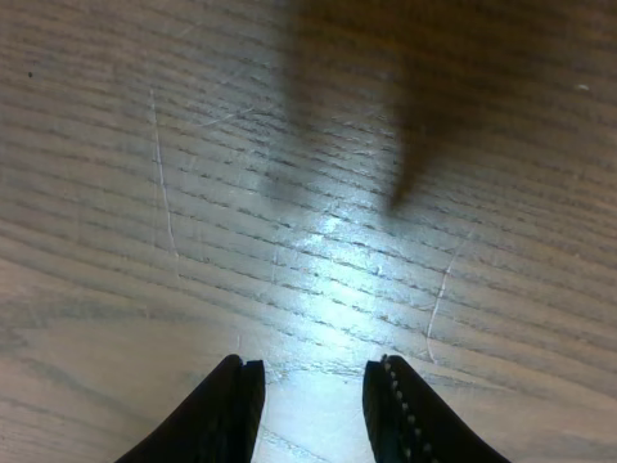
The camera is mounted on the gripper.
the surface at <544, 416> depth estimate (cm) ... 15
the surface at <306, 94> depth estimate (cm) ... 10
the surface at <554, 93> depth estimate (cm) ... 9
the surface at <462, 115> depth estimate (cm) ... 10
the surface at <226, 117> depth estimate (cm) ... 11
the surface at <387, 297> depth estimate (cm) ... 13
